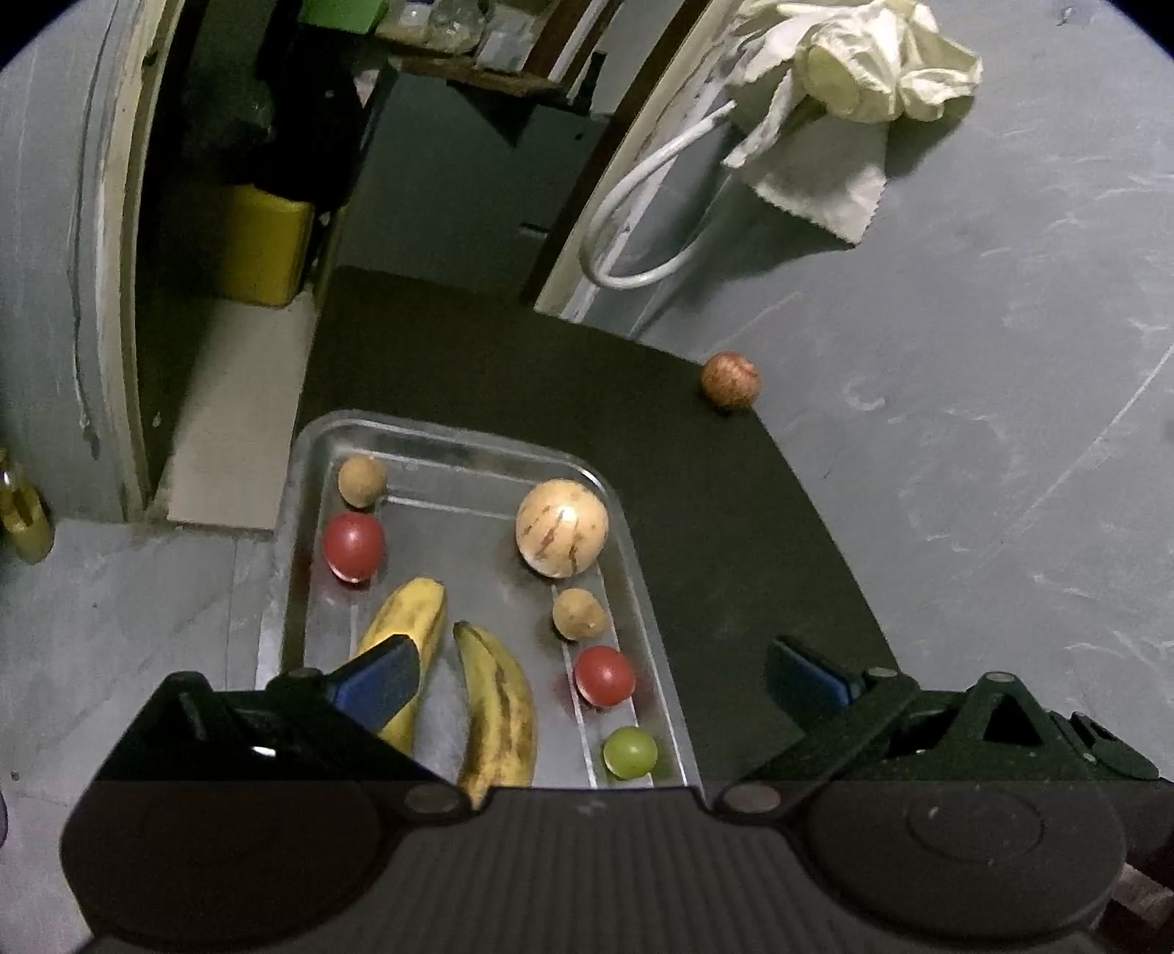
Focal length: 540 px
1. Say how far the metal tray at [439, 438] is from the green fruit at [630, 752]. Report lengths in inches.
8.4in
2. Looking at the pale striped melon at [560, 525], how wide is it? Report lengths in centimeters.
5.1cm
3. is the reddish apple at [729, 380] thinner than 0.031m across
no
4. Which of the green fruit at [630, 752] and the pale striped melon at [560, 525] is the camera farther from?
the pale striped melon
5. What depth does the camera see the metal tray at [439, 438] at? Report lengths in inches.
12.9in
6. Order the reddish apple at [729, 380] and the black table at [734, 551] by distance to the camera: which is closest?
the black table
